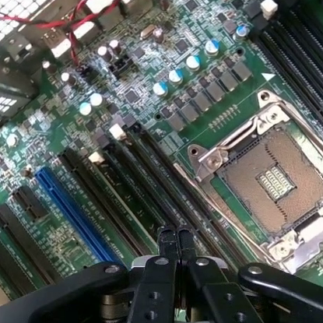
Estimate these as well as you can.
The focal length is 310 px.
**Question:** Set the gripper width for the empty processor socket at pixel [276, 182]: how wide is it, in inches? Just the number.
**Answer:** 2.3

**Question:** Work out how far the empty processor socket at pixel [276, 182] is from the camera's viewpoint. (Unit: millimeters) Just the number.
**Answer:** 193

